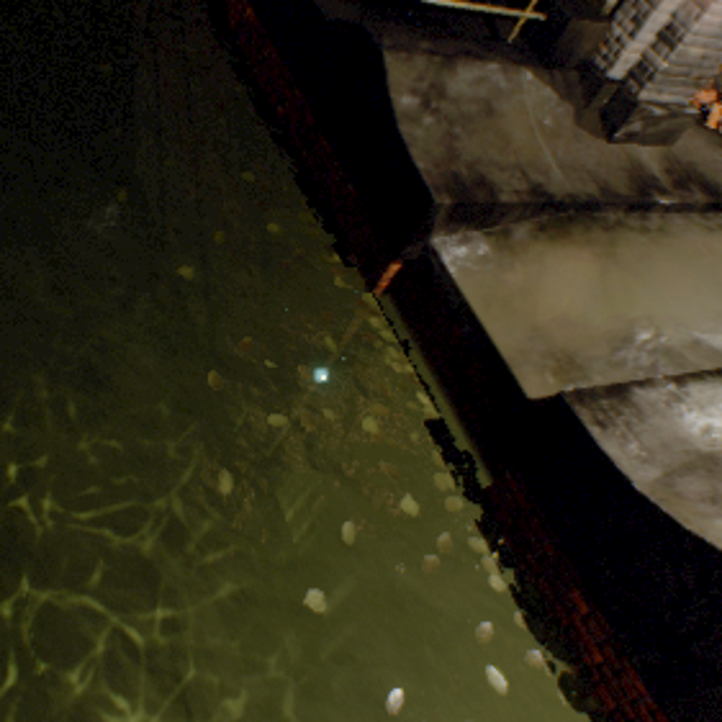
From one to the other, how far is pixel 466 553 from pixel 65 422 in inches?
201

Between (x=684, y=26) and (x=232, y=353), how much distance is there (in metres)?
5.24

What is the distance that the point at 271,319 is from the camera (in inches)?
325

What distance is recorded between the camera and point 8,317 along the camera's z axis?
9668 millimetres

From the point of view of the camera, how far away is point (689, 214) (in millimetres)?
7719

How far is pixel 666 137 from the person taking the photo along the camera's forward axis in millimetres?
7830

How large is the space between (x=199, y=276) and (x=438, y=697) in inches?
208

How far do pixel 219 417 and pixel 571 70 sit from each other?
5.00 metres

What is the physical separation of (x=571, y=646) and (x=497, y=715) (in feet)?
3.30

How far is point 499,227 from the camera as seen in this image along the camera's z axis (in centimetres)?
661

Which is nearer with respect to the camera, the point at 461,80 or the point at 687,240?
the point at 461,80

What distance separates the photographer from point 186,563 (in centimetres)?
848

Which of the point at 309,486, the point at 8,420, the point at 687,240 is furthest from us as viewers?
the point at 8,420

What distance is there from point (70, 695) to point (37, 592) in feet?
3.41

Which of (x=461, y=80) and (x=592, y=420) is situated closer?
(x=592, y=420)

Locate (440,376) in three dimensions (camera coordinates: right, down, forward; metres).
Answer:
(0.57, 0.11, 6.52)

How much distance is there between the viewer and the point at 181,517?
8.73 meters

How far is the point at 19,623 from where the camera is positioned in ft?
25.6

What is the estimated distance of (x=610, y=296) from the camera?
6.42 meters

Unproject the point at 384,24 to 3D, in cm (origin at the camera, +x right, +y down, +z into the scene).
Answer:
(15, -272, 657)

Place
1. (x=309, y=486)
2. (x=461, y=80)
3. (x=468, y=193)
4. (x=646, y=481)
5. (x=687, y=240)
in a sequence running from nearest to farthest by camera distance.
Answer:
(x=646, y=481), (x=468, y=193), (x=461, y=80), (x=687, y=240), (x=309, y=486)

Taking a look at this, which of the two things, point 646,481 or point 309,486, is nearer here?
point 646,481

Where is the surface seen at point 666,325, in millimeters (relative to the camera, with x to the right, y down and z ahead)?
(2192, -283, 6416)
